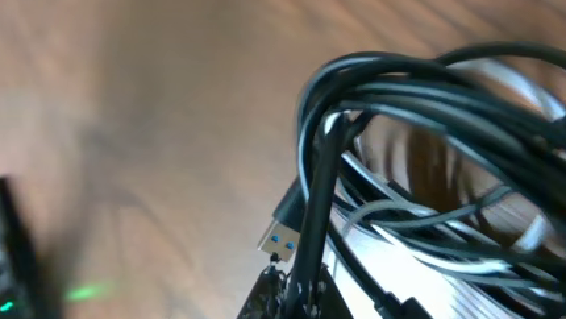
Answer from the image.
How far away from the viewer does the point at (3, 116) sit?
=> 593 millimeters
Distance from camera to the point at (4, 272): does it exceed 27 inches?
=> no
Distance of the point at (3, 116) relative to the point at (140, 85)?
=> 354 millimeters
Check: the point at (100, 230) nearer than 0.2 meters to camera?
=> no
